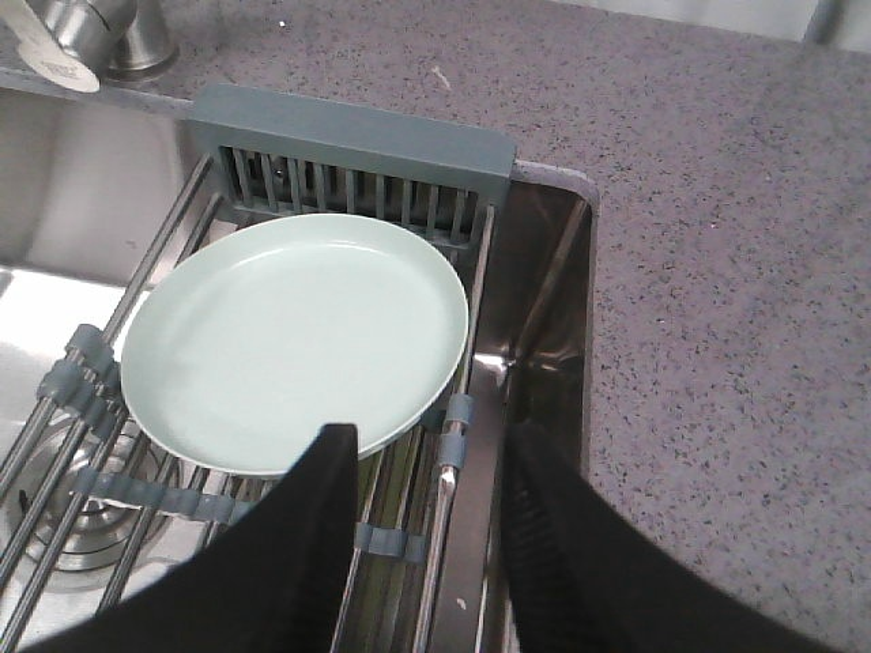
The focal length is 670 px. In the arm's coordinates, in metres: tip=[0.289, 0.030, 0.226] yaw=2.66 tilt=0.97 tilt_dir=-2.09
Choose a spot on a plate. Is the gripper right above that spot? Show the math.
Plate: at (309, 320)
Spot straight below the gripper: (400, 622)
Error right in the image ≈ -0.055 m
Error up in the image ≈ 0.169 m
Image right, in the arm's axes = (cos(yaw), sin(yaw)) = (cos(2.66), sin(2.66)) = (-0.886, 0.463)
Image up, in the arm's axes = (-sin(yaw), cos(yaw)) = (-0.463, -0.886)
Move = error right * image right + error up * image up = -0.055 * (-0.886, 0.463) + 0.169 * (-0.463, -0.886) = (-0.030, -0.175) m
Target = tip + move = (0.289, 0.030) + (-0.030, -0.175) = (0.259, -0.145) m
Distance to move = sqrt((-0.030)^2 + (-0.175)^2) = 0.178 m
Lined up (within 0.02 m)? 0.178 >= 0.02, so no
